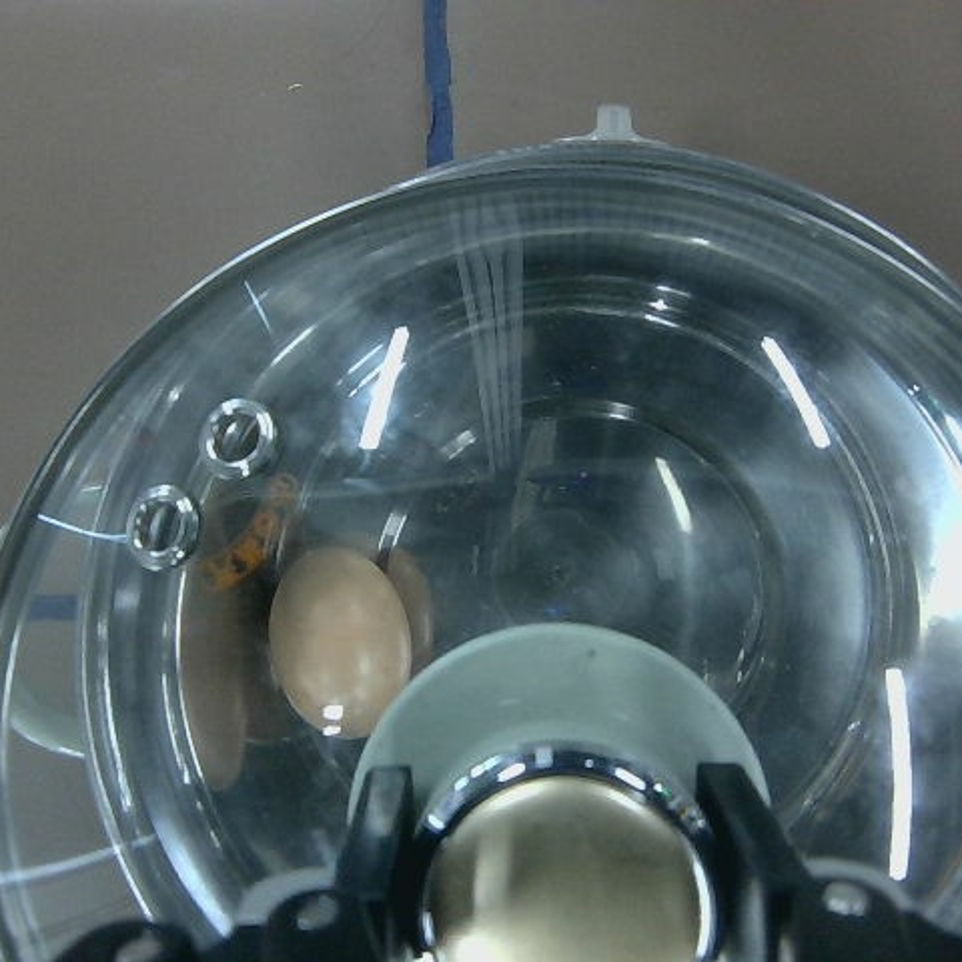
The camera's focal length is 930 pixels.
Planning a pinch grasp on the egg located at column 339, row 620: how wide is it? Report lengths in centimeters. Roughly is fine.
4 cm.
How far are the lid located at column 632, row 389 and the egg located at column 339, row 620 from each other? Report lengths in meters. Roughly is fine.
0.11 m.
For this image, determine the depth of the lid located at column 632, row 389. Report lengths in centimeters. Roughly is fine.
29 cm.
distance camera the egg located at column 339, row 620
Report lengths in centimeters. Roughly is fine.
28 cm.
